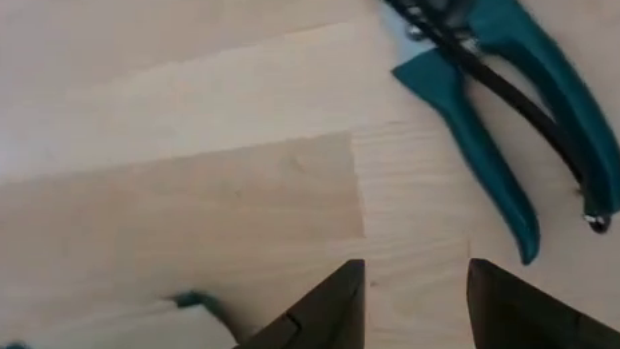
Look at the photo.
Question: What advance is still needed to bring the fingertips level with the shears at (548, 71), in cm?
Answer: 6.3 cm

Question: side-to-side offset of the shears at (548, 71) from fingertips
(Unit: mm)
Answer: right by 52 mm

